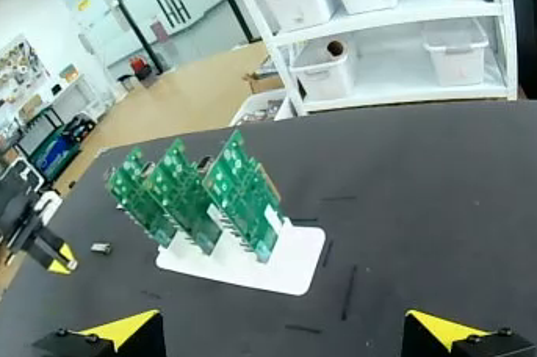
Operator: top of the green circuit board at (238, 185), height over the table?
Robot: 13.4cm.
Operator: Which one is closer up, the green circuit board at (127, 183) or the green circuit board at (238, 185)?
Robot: The green circuit board at (238, 185).
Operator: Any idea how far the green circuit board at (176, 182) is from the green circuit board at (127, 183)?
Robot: 7.4cm.
